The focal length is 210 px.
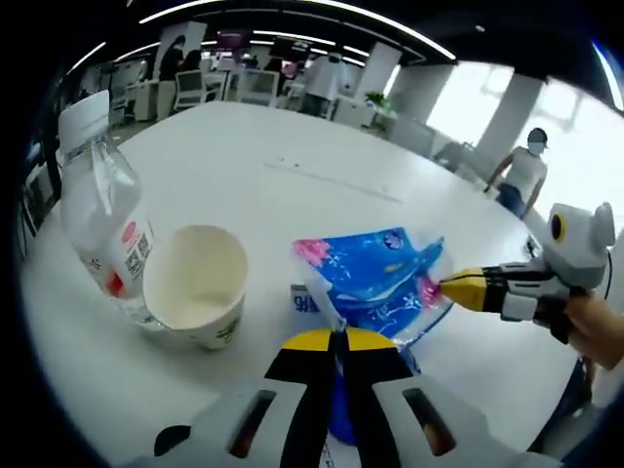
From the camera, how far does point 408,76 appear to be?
3.870 metres

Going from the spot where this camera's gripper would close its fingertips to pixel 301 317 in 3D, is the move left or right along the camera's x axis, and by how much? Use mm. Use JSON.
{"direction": "left", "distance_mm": 26}

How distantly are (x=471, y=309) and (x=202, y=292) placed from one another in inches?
9.35

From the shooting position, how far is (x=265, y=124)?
54.8cm

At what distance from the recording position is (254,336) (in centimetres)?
15.5

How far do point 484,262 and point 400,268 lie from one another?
37.5 cm

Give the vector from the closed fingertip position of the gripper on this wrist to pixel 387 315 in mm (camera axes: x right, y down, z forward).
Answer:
(42, 4, 16)

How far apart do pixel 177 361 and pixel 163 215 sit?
0.185 m

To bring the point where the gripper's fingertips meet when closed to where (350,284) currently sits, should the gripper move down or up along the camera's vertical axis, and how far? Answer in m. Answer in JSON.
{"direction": "up", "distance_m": 0.022}

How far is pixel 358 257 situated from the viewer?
0.517 feet

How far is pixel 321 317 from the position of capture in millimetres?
185

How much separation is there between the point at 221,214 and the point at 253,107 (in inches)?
28.34

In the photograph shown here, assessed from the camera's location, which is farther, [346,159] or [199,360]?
[346,159]

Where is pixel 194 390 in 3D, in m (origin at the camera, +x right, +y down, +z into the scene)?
(-0.107, 0.116, 0.101)

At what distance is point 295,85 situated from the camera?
2311 millimetres

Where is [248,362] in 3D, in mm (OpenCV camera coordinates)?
(-69, 98, 137)

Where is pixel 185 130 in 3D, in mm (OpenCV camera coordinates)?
(-394, -297, 392)

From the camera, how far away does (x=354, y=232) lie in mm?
299

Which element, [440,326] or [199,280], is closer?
[199,280]

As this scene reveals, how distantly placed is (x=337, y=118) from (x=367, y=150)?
2.330 m

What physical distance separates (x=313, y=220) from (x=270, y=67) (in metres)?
2.683

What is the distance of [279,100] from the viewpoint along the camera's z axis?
202.4 centimetres

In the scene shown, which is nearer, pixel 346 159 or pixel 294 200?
pixel 294 200

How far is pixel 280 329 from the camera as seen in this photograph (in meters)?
0.169

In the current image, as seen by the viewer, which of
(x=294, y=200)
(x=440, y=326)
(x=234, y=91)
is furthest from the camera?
(x=234, y=91)

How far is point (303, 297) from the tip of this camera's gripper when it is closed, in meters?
0.067

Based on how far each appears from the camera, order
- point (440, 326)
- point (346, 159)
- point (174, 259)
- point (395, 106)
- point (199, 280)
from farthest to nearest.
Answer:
point (395, 106) → point (346, 159) → point (440, 326) → point (199, 280) → point (174, 259)
